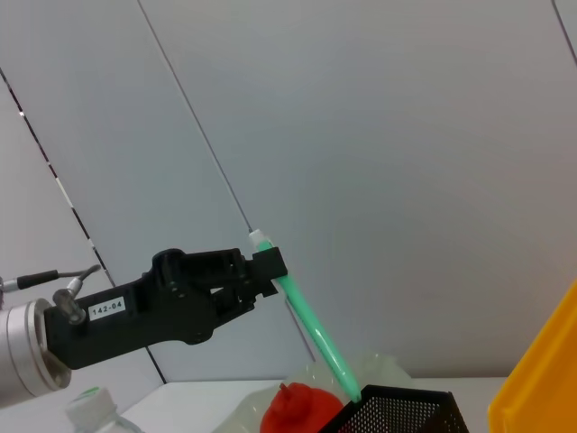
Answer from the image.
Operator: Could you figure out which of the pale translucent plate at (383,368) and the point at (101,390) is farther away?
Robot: the pale translucent plate at (383,368)
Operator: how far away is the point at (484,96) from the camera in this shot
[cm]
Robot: 43.8 centimetres
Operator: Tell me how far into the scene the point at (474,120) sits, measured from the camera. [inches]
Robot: 17.7 inches
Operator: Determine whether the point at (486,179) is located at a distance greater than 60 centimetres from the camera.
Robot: no
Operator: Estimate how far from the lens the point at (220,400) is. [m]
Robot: 0.792 metres
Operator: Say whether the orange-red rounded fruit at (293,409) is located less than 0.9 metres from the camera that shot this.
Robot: yes
